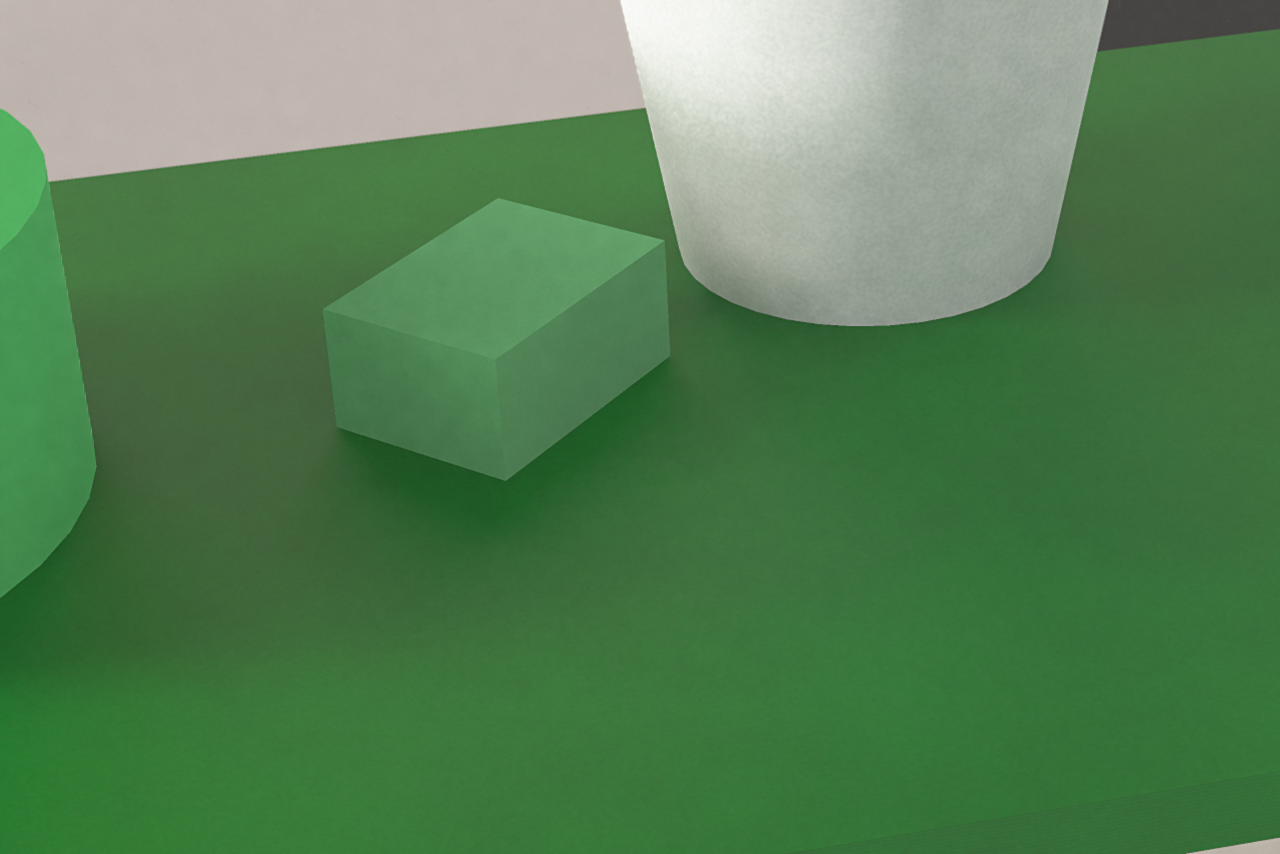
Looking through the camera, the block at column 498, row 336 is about 39 cm away.
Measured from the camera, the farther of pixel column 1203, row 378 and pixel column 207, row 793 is pixel column 1203, row 378.
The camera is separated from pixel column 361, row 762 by 34 cm.
